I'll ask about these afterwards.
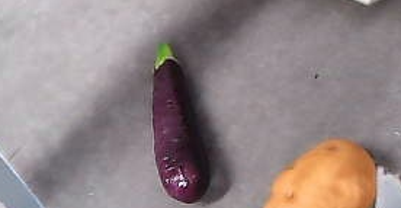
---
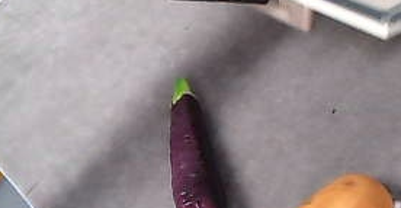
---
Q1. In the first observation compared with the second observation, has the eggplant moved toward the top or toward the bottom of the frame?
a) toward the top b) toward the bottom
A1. a

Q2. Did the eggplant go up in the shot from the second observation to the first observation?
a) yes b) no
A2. a

